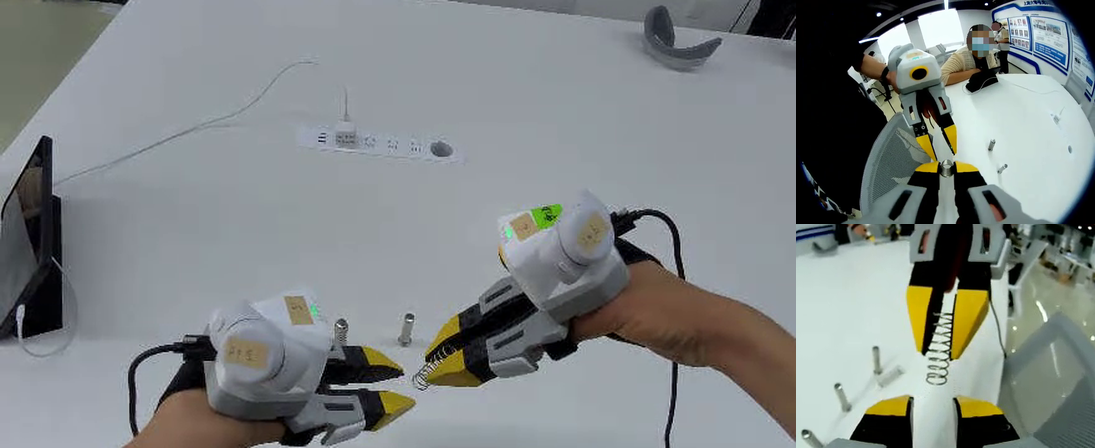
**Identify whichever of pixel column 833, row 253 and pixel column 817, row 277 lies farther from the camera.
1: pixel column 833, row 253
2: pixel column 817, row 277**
1

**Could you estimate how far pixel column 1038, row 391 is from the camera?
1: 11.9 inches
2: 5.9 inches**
1

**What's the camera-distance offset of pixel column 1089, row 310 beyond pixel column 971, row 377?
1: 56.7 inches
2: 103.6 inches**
2

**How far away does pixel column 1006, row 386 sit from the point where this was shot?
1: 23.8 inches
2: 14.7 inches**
2

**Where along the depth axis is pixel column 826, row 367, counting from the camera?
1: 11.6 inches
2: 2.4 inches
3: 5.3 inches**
1

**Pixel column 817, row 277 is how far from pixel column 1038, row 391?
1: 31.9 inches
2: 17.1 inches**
1

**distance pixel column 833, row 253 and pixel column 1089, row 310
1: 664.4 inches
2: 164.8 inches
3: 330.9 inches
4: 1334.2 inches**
2

